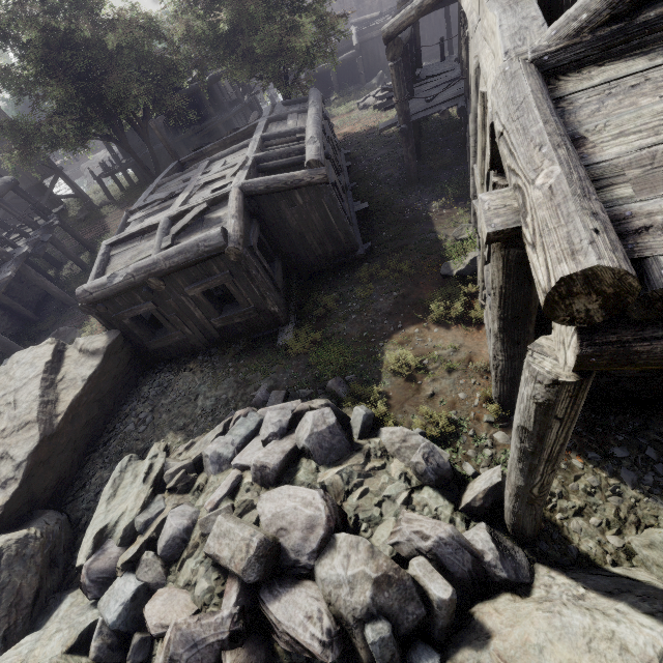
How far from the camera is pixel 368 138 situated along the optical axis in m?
19.0

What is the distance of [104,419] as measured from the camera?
8969 millimetres

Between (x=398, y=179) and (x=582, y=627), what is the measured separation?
1416 cm

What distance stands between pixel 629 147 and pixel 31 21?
77.6 ft

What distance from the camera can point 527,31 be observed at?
3137 millimetres

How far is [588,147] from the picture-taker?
2262mm

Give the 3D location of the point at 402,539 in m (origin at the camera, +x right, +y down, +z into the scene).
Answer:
(0.92, 2.69, 4.30)

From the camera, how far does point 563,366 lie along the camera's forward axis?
2273 millimetres

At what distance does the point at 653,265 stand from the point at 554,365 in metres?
0.86

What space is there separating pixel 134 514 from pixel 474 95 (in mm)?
10102

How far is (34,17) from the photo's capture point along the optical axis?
15195mm

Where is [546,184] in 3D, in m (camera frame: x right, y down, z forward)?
(1.33, -0.90, 2.04)

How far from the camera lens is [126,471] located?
23.5 feet

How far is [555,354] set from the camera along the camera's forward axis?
94.2 inches

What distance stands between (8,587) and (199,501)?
10.3ft

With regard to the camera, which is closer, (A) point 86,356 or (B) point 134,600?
(B) point 134,600

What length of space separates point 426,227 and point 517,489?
8812 millimetres

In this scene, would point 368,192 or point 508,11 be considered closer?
point 508,11

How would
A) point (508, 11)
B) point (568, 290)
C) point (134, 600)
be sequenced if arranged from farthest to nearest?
point (134, 600)
point (508, 11)
point (568, 290)

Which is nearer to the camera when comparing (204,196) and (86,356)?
(86,356)

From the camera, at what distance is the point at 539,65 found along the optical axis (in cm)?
275

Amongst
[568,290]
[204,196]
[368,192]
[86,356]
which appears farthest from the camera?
[368,192]

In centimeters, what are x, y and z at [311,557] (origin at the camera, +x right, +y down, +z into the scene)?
(-26, 289, 423)
